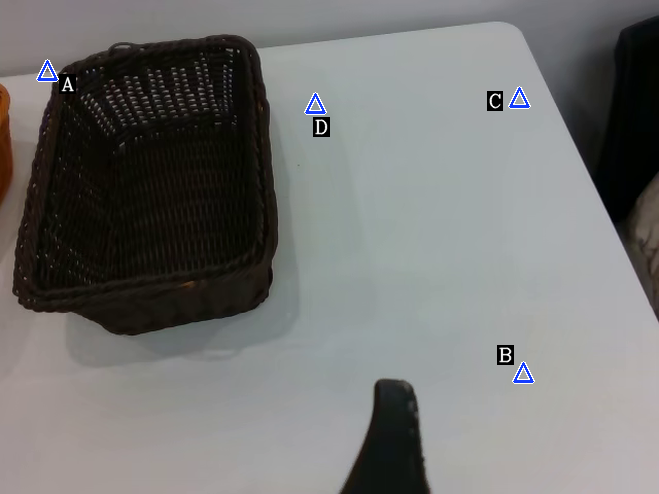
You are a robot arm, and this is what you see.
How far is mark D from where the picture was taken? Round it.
66 centimetres
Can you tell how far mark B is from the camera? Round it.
49 centimetres
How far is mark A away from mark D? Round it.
33 centimetres
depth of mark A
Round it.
74 centimetres
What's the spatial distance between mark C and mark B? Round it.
30 centimetres
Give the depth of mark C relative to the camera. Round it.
65 centimetres
